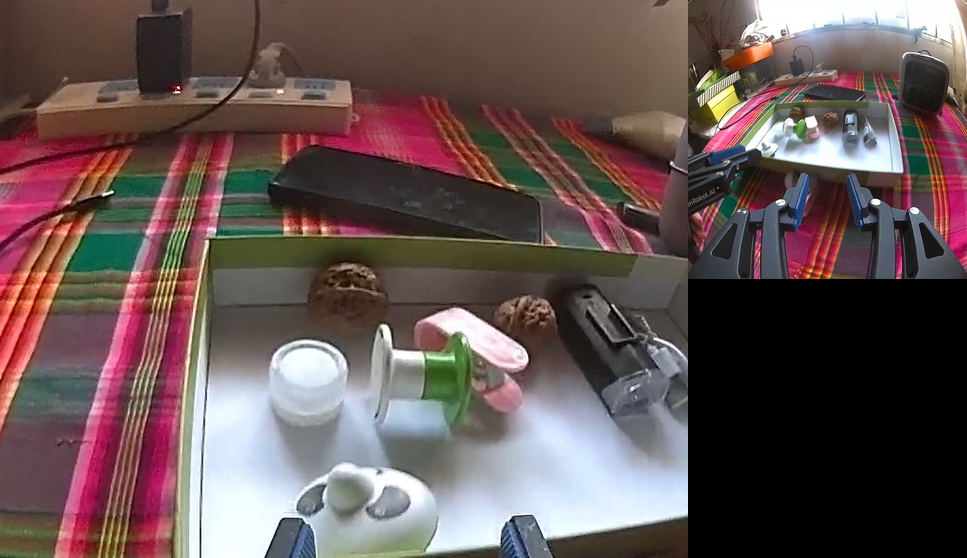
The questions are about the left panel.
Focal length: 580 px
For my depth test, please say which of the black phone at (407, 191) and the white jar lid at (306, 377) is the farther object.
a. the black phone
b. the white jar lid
a
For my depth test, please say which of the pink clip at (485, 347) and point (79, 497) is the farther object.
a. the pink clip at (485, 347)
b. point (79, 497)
a
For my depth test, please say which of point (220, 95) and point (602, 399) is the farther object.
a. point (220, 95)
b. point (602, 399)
a
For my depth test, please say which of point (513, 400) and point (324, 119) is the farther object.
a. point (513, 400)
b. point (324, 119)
b
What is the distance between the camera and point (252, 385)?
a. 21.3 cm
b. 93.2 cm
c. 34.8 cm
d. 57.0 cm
a
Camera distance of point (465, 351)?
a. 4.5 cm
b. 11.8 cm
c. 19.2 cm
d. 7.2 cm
c
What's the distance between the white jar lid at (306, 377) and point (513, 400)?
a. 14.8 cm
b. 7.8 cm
b
